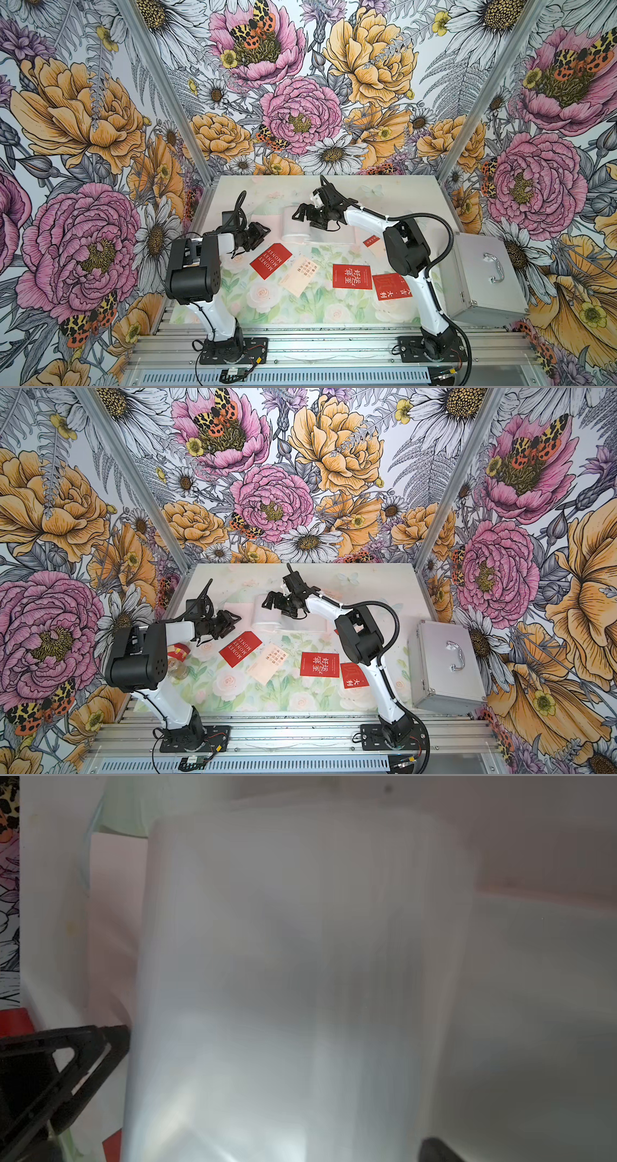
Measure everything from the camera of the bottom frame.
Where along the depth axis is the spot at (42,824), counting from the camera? about 0.307 m
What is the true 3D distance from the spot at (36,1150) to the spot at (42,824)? about 0.348 m
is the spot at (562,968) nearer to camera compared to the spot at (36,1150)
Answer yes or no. no
